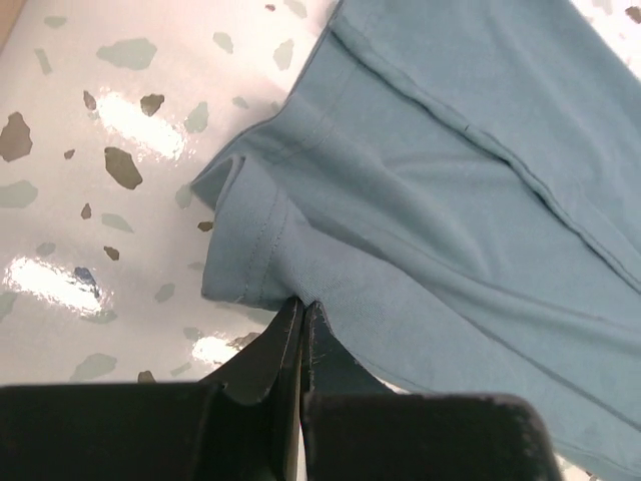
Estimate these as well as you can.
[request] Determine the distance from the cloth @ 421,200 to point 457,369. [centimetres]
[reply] Around 10.2 cm, point to point.
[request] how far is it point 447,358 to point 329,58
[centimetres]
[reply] 18.2 cm
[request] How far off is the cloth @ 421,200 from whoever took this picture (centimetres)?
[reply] 22.4 cm from the camera.
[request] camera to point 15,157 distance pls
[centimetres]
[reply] The camera is 16.6 cm from point 15,157.
